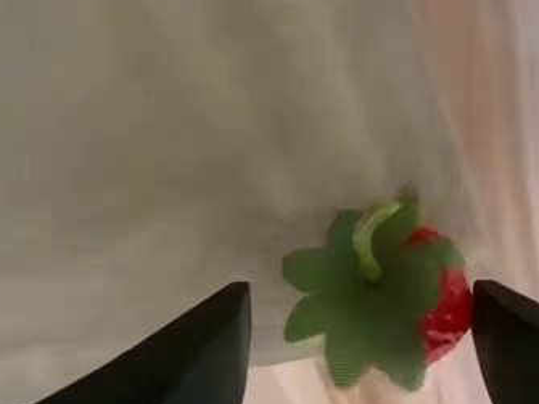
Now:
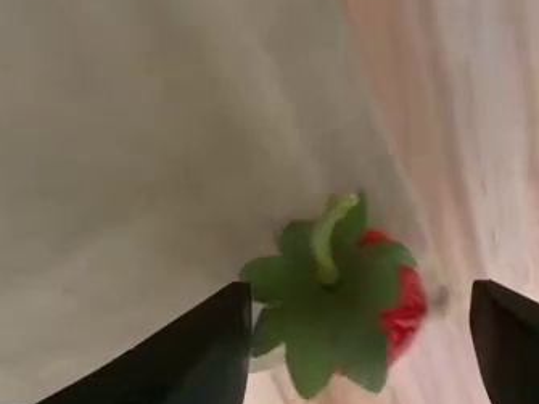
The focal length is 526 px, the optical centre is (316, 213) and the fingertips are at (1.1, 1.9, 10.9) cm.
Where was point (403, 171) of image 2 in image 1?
[464, 163]
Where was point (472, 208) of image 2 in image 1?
[531, 201]
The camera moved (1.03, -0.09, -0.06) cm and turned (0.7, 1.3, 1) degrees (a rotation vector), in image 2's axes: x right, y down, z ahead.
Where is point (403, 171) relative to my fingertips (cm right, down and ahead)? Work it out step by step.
Match in image 1: (464, 163)
Lens distortion: small
Corrected for the turn = (464, 163) rotated by (-0.7, -1.3, -1) degrees = (450, 167)
Disparity in x = 450 - 403 = 47 px
Pixels from centre = 450 - 316 = 134 px
Depth = (focal length × move right - pixels from centre × move ahead) / disparity = (526 × 1.03 - 134 × (-0.06)) / 47 = (541.78 - (-8.04)) / 47 = 549.82 / 47 = 11.7 cm
Right of the camera = (x - centre x) × depth / focal length = (403 - 316) × 11.7 / 526 = 1.9 cm
Down from the camera = (y - centre y) × depth / focal length = (171 - 213) × 11.7 / 526 = -0.9 cm
Offset = (right, down, depth) - fingertips = (1.9, -0.9, 11.7) - (1.1, 1.9, 10.9) = (0.8, -2.8, 0.8) cm
Is that point where the fingertips would close? no
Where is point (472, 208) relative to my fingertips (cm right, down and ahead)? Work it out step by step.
Match in image 1: (531, 201)
Lens distortion: small
Corrected for the turn = (531, 201) rotated by (-0.7, -1.3, -1) degrees = (517, 204)
Disparity in x = 517 - 472 = 45 px
Pixels from centre = 517 - 316 = 201 px
Depth = (focal length × move right - pixels from centre × move ahead) / disparity = (526 × 1.03 - 201 × (-0.06)) / 45 = (541.78 - (-12.06)) / 45 = 553.84 / 45 = 12.3 cm
Right of the camera = (x - centre x) × depth / focal length = (472 - 316) × 12.3 / 526 = 3.6 cm
Down from the camera = (y - centre y) × depth / focal length = (208 - 213) × 12.3 / 526 = -0.1 cm
Offset = (right, down, depth) - fingertips = (3.6, -0.1, 12.3) - (1.1, 1.9, 10.9) = (2.5, -2.0, 1.4) cm
Is that point where the fingertips would close? no
